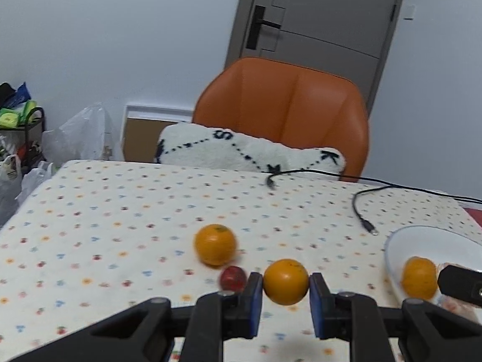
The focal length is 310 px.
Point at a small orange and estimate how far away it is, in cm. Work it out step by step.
Pixel: (215, 243)
Opposite edges: (197, 254), (234, 235)
Size in pixels = √((234 − 197)² + (254 − 235)²) = 42 px
Real size ≈ 3.7 cm
Distance from the camera = focal length × real size ÷ size in pixels = 310 × 3.7 ÷ 42 = 27.3 cm
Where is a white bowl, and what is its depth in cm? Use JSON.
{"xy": [438, 245], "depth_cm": 35.2}
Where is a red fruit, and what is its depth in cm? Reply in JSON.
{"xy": [232, 279], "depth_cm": 24.1}
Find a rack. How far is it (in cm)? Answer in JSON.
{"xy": [36, 122], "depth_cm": 117.0}
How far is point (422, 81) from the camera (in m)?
1.313
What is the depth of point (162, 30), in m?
1.267
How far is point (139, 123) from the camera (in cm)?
138.1
